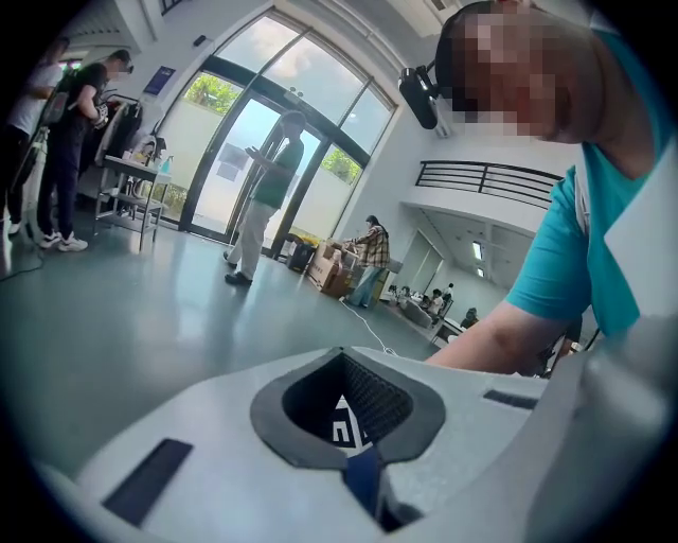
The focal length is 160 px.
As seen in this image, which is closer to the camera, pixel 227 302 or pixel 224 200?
pixel 227 302

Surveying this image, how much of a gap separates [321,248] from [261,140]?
6.537 feet

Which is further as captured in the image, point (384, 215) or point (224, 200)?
point (384, 215)

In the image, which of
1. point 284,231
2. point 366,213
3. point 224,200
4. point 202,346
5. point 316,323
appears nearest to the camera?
point 202,346

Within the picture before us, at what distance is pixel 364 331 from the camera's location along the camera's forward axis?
1.812 meters

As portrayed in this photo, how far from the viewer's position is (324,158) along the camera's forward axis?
2.558 m

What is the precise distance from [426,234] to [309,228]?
11.744 ft

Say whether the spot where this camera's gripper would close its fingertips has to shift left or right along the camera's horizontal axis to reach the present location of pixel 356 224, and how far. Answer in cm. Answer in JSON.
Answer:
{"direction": "right", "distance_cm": 33.5}

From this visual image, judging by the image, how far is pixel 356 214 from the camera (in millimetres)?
3012

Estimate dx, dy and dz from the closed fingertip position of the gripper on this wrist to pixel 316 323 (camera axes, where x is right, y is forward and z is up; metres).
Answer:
(-0.230, 1.382, -0.487)

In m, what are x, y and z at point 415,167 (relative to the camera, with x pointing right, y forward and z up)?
(1.825, 3.232, 2.415)

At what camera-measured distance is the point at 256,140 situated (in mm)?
1876

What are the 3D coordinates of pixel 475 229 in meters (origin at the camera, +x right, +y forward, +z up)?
(3.163, 3.015, 0.900)

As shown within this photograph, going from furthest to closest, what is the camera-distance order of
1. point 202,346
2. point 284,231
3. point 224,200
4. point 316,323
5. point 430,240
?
point 430,240 → point 284,231 → point 224,200 → point 316,323 → point 202,346

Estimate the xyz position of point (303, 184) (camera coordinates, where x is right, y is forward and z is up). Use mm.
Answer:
(-610, 2525, 1444)

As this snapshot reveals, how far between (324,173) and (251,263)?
2.168 m

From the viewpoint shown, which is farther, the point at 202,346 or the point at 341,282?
the point at 341,282

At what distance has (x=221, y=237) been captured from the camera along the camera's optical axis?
7.149 ft

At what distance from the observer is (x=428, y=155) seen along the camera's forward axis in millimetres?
3243

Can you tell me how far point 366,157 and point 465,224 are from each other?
8.961 ft

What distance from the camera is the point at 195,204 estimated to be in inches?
69.92

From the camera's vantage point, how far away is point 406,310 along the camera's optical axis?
453.9cm

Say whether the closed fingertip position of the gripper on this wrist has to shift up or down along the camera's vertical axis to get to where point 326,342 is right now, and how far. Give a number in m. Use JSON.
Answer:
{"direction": "down", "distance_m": 0.580}

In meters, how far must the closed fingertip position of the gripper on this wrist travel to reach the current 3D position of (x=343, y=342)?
1.451

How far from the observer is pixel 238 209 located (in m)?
2.166

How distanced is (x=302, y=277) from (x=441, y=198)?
9.948ft

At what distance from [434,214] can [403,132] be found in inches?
84.38
